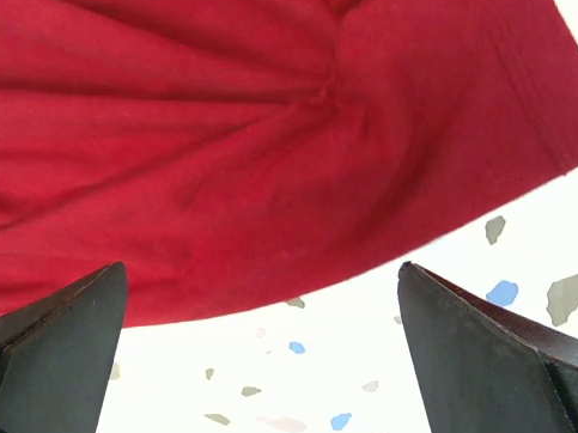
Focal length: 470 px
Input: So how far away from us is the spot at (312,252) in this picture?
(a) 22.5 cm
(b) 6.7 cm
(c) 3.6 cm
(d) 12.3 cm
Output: a
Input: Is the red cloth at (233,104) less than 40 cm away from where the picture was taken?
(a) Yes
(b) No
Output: a
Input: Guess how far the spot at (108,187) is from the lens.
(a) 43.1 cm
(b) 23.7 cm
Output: b
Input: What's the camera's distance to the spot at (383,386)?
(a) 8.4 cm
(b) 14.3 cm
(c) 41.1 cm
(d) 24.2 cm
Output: d
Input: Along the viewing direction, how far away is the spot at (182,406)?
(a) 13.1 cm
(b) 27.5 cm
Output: b
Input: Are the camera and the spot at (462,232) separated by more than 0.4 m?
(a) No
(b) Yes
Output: a
